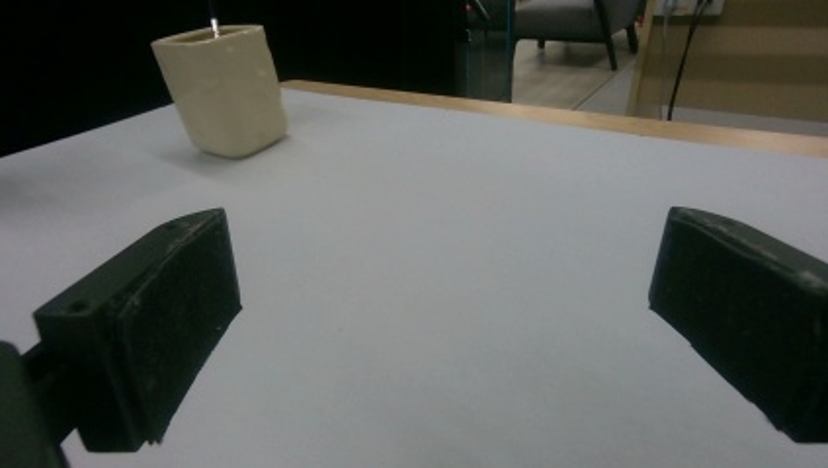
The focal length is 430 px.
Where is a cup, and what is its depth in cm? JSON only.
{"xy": [217, 69], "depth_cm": 36.5}
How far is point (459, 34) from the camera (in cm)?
155.9
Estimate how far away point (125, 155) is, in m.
0.459
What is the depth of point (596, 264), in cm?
23.6
